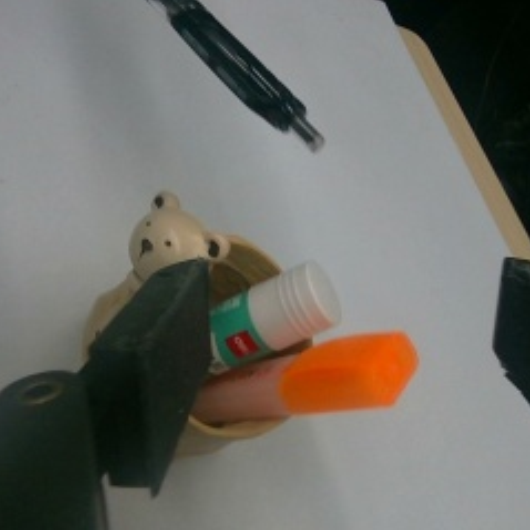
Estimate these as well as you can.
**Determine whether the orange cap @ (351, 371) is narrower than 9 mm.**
no

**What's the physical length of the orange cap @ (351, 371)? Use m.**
approximately 0.043 m

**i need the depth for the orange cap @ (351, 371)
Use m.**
approximately 0.141 m

